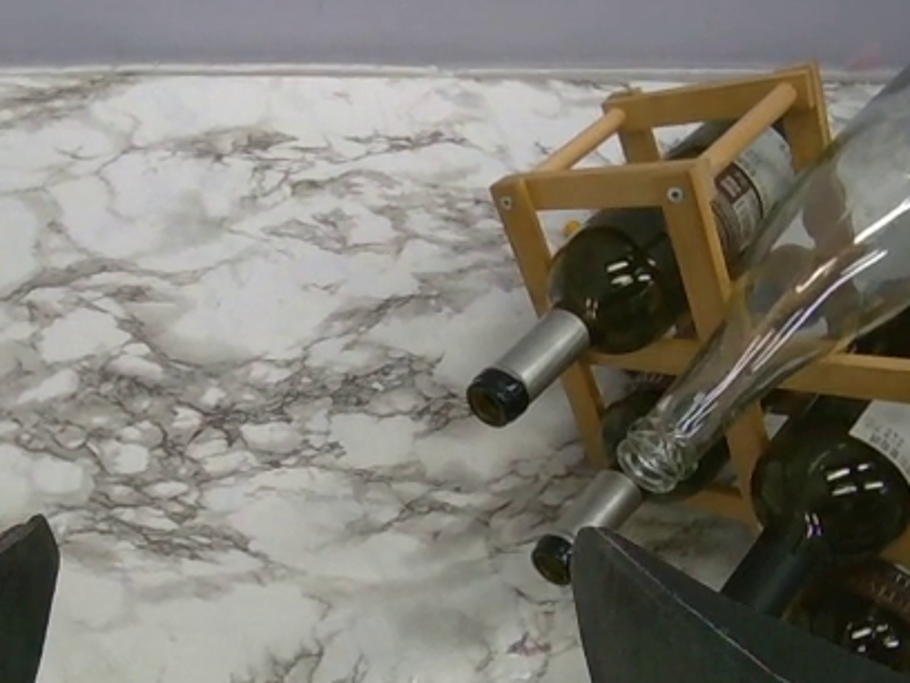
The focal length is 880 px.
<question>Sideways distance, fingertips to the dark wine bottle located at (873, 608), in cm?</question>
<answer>Probably 28.4 centimeters to the right.</answer>
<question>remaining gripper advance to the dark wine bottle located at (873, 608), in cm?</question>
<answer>14.4 centimeters along the approach axis.</answer>
